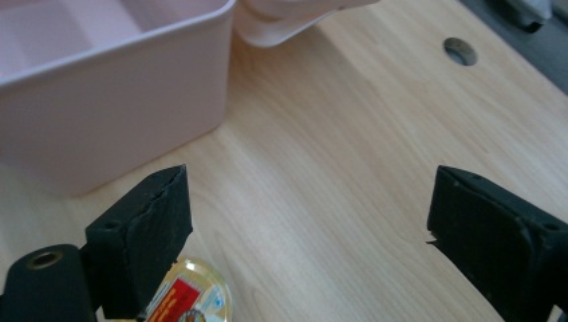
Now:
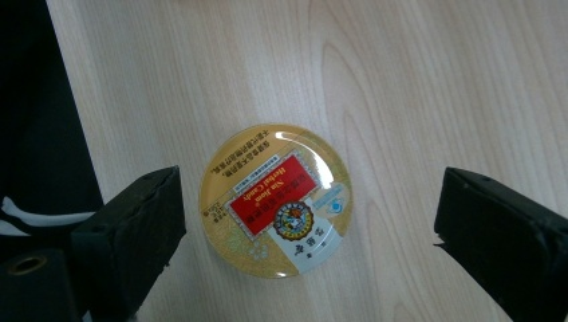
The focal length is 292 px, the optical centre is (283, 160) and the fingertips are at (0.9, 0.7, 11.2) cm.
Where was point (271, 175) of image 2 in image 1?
[166, 297]
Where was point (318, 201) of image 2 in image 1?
[204, 303]
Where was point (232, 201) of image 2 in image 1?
out of view
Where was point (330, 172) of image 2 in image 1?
[208, 279]
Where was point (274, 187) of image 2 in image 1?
[170, 305]
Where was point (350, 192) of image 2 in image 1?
[225, 288]
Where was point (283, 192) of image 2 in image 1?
[177, 306]
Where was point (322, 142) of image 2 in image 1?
[197, 260]
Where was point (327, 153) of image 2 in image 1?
[202, 266]
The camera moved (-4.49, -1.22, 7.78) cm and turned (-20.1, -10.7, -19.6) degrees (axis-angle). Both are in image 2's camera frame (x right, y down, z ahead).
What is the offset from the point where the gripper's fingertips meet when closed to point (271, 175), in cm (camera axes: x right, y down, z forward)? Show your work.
Same point in image 1: (166, 297)
Lens distortion: small
Without the rotation = (166, 297) rotated by (20.1, 10.7, 19.6) degrees = (213, 151)
Disparity in x = 213 - 271 = -58 px
Pixels from centre = 213 - 283 = -70 px
Depth = (focal length · move right - pixels from centre · move ahead) / disparity = (292 · (-4.49) - (-70) · 7.78) / (-58) = (-1311.08 - (-544.6)) / (-58) = -766.48 / (-58) = 13.2 cm
Right of the camera = (x - centre x) · depth / focal length = (271 - 283) · 13.2 / 292 = -0.5 cm
Down from the camera = (y - centre y) · depth / focal length = (175 - 160) · 13.2 / 292 = 0.7 cm
Offset = (right, down, depth) - fingertips = (-0.5, 0.7, 13.2) - (0.9, 0.7, 11.2) = (-1.4, 0.0, 2.0) cm
Is that point where the fingertips would close? no
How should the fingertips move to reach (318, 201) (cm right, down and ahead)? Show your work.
Same point in image 1: (204, 303)
Lens distortion: small
Without the rotation = (204, 303) rotated by (20.1, 10.7, 19.6) degrees = (242, 168)
Disparity in x = 242 - 318 = -76 px
Pixels from centre = 242 - 283 = -41 px
Depth = (focal length · move right - pixels from centre · move ahead) / disparity = (292 · (-4.49) - (-41) · 7.78) / (-76) = (-1311.08 - (-318.98)) / (-76) = -992.1 / (-76) = 13.1 cm
Right of the camera = (x - centre x) · depth / focal length = (318 - 283) · 13.1 / 292 = 1.6 cm
Down from the camera = (y - centre y) · depth / focal length = (201 - 160) · 13.1 / 292 = 1.8 cm
Offset = (right, down, depth) - fingertips = (1.6, 1.8, 13.1) - (0.9, 0.7, 11.2) = (0.7, 1.1, 1.9) cm
Is that point where the fingertips would close? maybe
